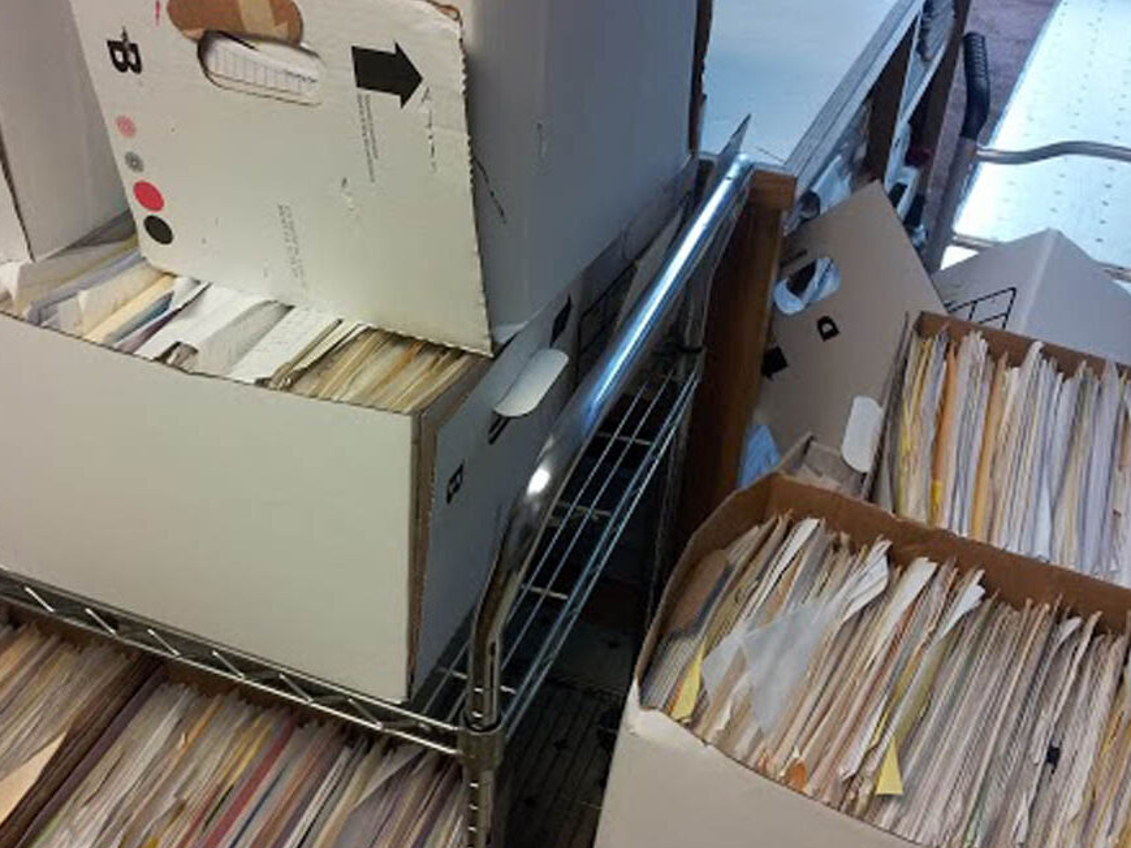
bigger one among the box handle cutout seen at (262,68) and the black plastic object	The black plastic object.
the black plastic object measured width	0.03 metres.
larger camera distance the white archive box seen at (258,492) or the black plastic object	The black plastic object.
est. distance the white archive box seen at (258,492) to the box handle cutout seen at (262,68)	0.30 metres.
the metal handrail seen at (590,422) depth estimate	1.47 metres.
